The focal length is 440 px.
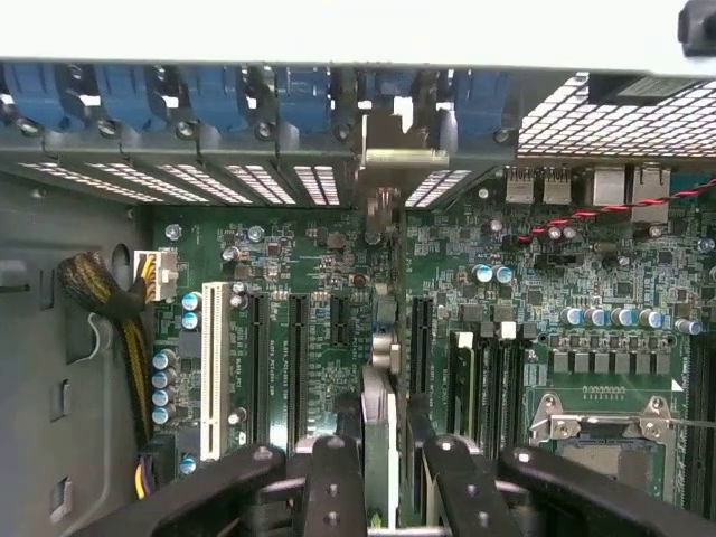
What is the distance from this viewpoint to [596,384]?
22.4 cm

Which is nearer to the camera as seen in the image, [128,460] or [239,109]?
[239,109]

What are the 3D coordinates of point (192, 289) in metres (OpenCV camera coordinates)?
(-0.083, 0.008, 0.222)

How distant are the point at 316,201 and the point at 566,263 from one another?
0.12 metres

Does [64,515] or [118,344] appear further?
[118,344]

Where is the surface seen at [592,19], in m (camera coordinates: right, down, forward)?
(0.039, -0.042, 0.072)

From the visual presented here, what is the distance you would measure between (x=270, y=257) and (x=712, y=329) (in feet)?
0.75

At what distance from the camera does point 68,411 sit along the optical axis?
0.17 meters

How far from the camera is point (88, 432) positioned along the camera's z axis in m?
0.18

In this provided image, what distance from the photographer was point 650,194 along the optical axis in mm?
194

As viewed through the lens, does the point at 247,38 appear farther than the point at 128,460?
No

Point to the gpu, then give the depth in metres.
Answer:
(380, 421), 0.132 metres

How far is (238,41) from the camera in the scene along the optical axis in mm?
72

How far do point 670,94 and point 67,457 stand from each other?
0.22 meters

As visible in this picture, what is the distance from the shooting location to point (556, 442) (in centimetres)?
22.3

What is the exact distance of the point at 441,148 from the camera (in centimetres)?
11.5

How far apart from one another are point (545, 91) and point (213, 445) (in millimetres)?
201

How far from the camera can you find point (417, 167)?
12.1 centimetres

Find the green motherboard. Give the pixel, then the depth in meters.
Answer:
(324, 280), 0.222 meters
